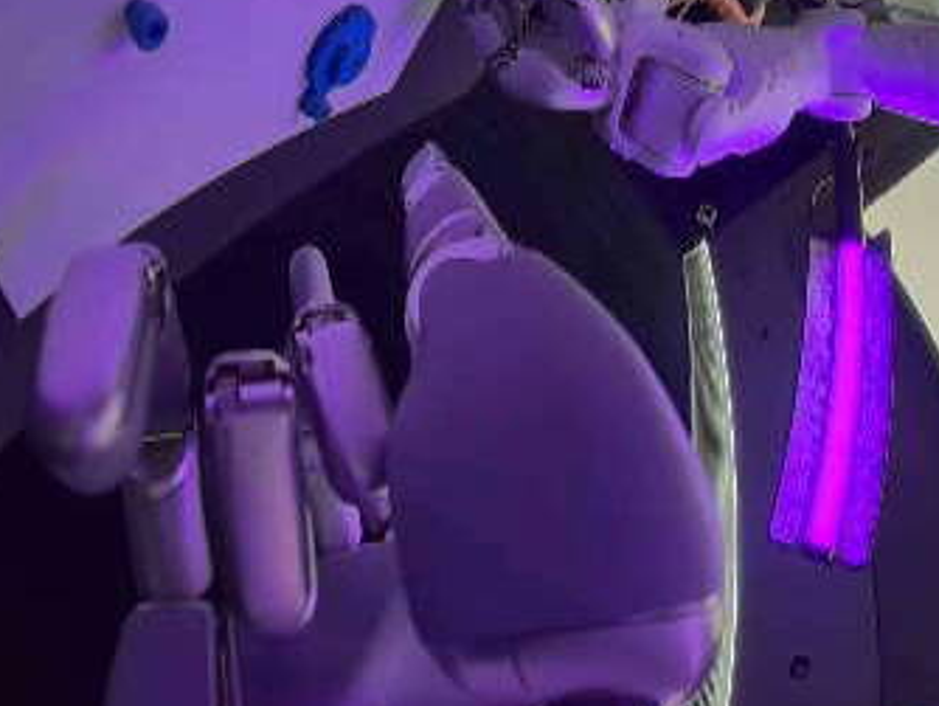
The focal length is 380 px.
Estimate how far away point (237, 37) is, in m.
0.16
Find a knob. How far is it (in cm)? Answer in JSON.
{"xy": [338, 57], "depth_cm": 23.9}
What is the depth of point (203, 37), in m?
0.14
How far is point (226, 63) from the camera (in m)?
0.17
